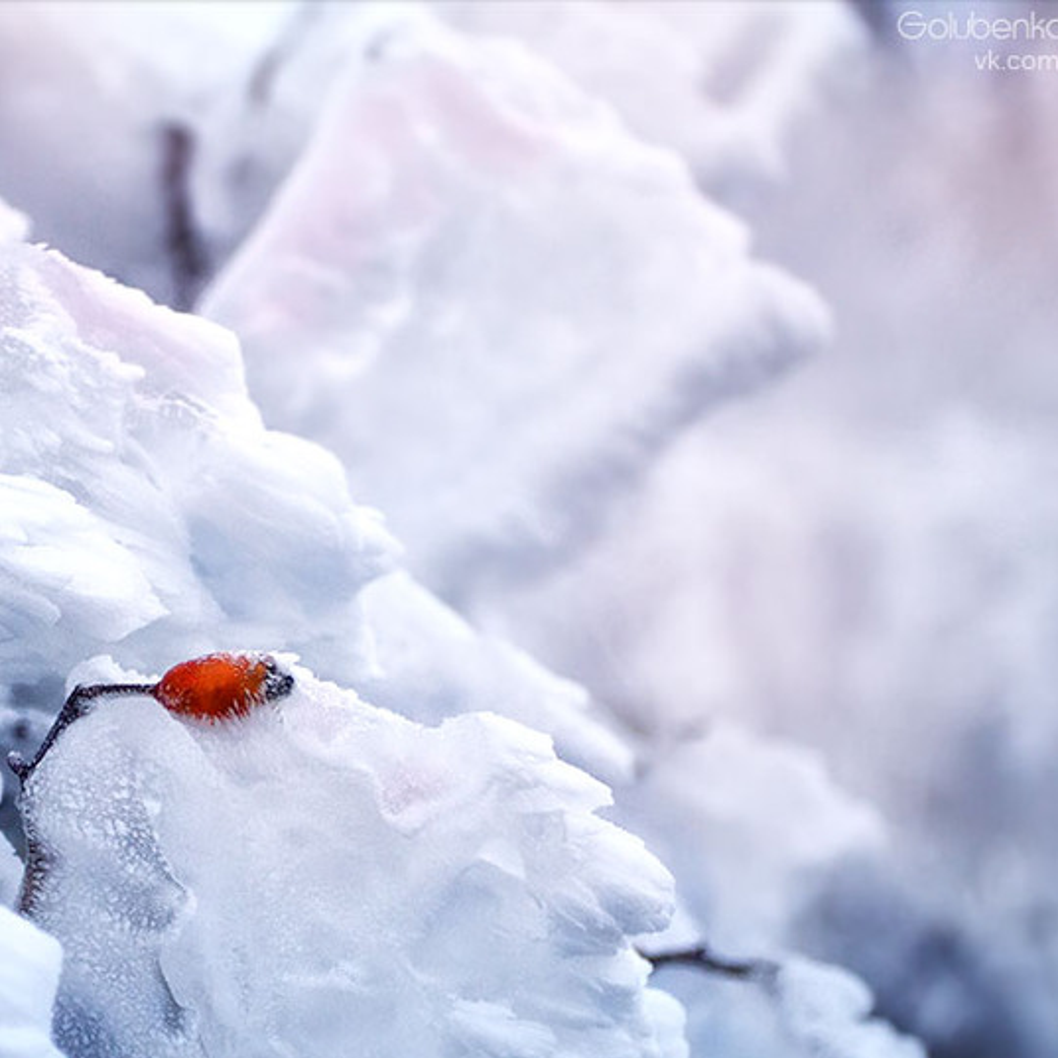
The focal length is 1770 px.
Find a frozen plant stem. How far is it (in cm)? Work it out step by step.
Location: (174, 694)
Edges: (24, 818), (270, 657)
Apparent size = sqrt((270 - 24)**2 + (818 - 657)**2) = 294 px
Actual size ~ 4.2 cm
Depth = focal length * actual size / apparent size = 1770 * 4.2 / 294 = 25.3 cm
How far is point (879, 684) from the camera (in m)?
0.36
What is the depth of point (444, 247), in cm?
34.6
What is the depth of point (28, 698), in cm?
26.3
